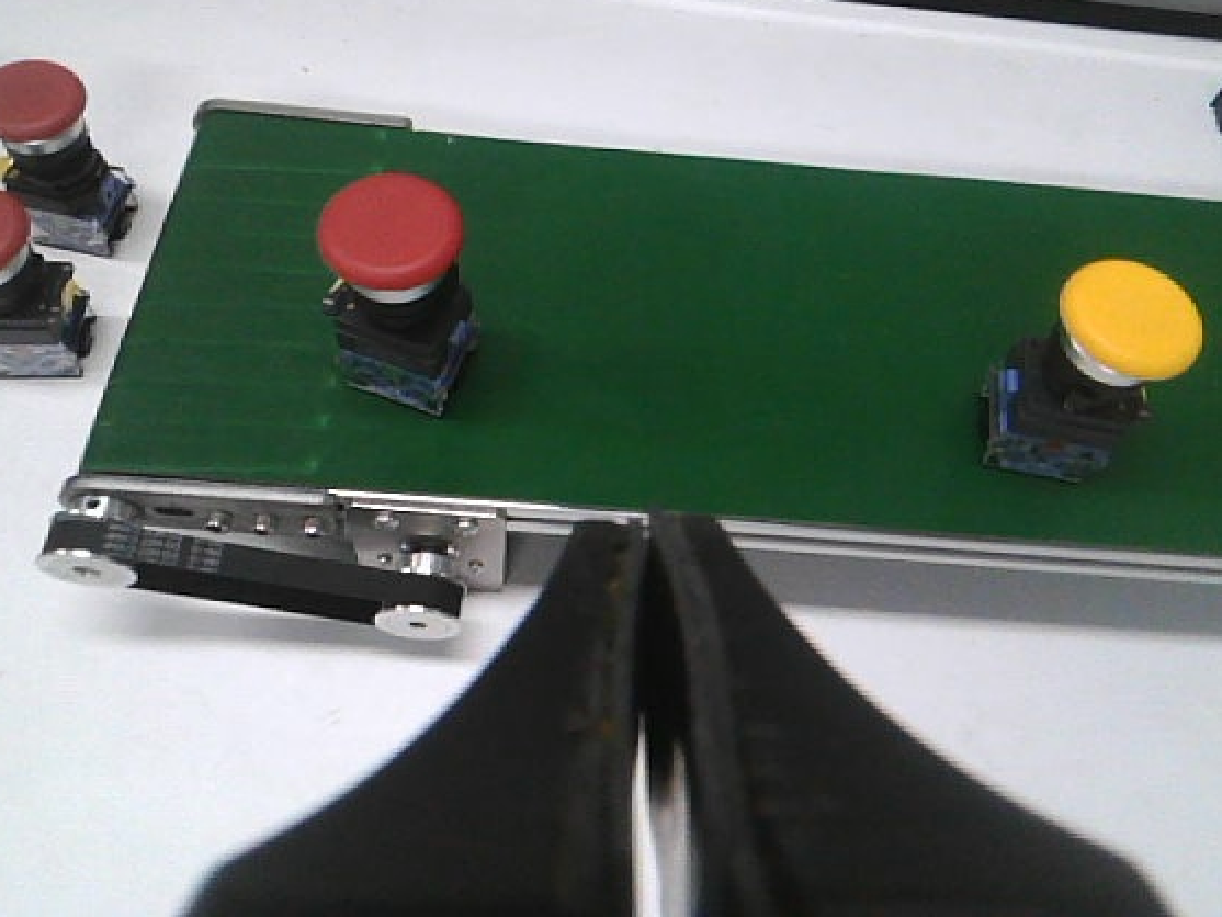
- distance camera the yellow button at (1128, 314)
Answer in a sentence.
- The camera is separated from the yellow button at (1128, 314) by 0.296 metres.
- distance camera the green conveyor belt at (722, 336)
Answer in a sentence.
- The camera is separated from the green conveyor belt at (722, 336) by 0.366 metres.
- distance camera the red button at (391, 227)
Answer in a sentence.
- The camera is separated from the red button at (391, 227) by 0.294 metres.
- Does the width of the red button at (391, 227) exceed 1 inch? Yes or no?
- Yes
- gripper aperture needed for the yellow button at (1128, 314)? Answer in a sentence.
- The breadth of the yellow button at (1128, 314) is about 0.038 metres.
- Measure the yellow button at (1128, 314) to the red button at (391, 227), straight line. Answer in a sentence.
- The red button at (391, 227) lies at a distance from the yellow button at (1128, 314) of about 0.203 metres.
